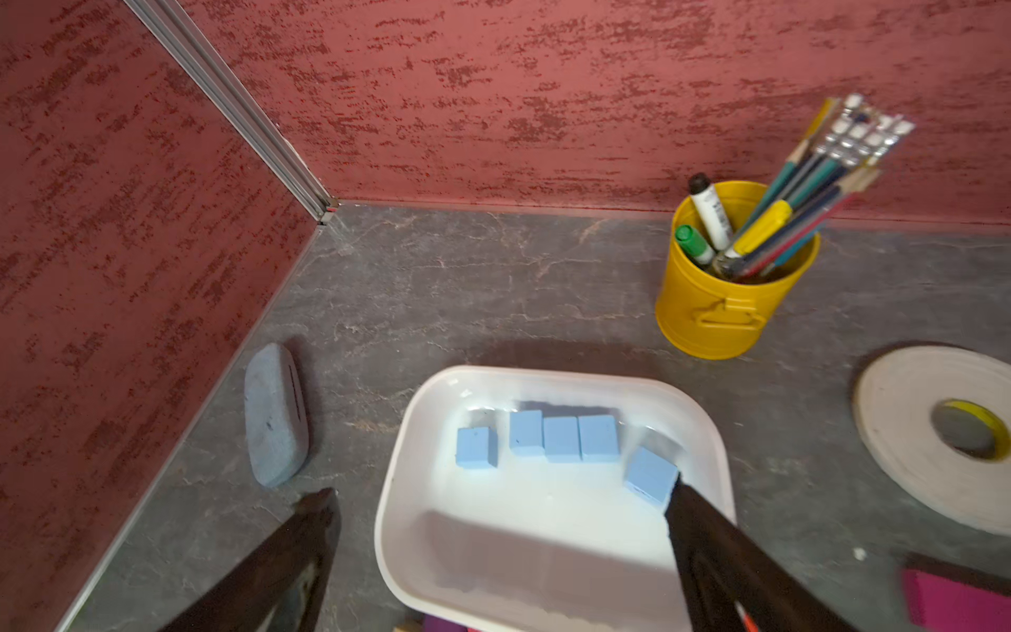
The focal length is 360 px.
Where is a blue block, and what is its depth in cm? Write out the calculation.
Pixel: (651, 475)
Edges: (640, 495), (662, 458)
Apparent size = sqrt((662 - 640)^2 + (495 - 458)^2) = 43 px
Real size: about 3.1 cm
Depth = focal length * real size / apparent size = 360 * 3.1 / 43 = 26.0 cm
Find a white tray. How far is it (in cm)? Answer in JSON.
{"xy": [528, 545], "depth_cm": 29.1}
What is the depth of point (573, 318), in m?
0.387
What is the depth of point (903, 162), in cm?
31.6
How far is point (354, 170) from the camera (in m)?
0.570
